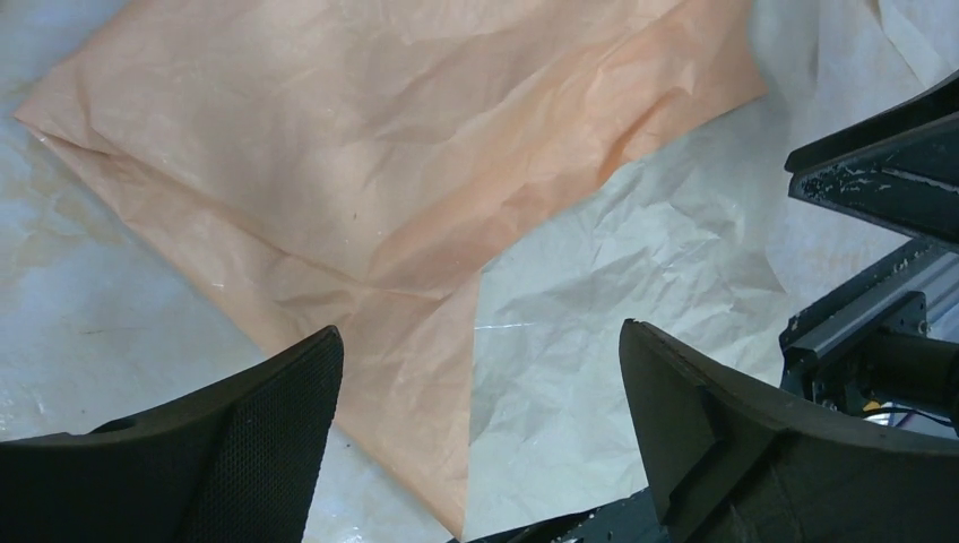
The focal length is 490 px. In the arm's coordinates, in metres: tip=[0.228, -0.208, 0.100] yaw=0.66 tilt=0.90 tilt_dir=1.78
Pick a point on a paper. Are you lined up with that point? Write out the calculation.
Paper: at (330, 146)
Going straight down, the gripper lands at: (398, 300)
Error right in the image ≈ -0.030 m
Error up in the image ≈ 0.066 m
Image right, in the arm's axes = (cos(yaw), sin(yaw)) = (cos(0.66), sin(0.66)) = (0.790, 0.613)
Image up, in the arm's axes = (-sin(yaw), cos(yaw)) = (-0.613, 0.790)
Move = error right × image right + error up × image up = -0.030 × (0.790, 0.613) + 0.066 × (-0.613, 0.790) = (-0.064, 0.034) m
New position = tip + move = (0.228, -0.208) + (-0.064, 0.034) = (0.164, -0.174) m
Length of the move = √((-0.064)² + 0.034²) = 0.072 m
Lined up (within 0.02 m)? 0.072 ≥ 0.02, so no
